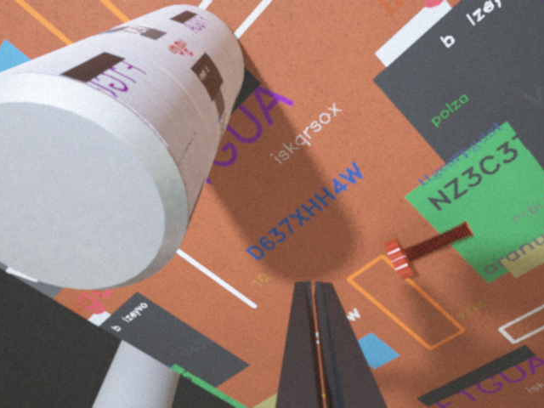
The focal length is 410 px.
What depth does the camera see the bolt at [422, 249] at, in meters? around 0.234 m
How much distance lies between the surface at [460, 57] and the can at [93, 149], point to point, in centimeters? around 17.9 cm
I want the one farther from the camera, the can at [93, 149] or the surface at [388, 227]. the surface at [388, 227]
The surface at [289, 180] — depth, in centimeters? around 23.1 cm
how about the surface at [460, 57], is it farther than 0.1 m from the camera yes
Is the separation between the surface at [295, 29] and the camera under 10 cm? no
